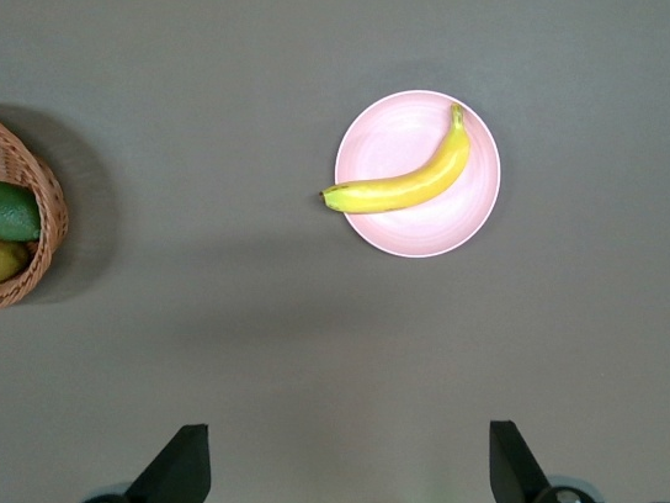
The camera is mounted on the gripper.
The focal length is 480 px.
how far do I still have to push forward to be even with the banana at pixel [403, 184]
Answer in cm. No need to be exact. 41
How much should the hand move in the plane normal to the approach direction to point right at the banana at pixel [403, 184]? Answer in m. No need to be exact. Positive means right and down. 0.04, -0.10
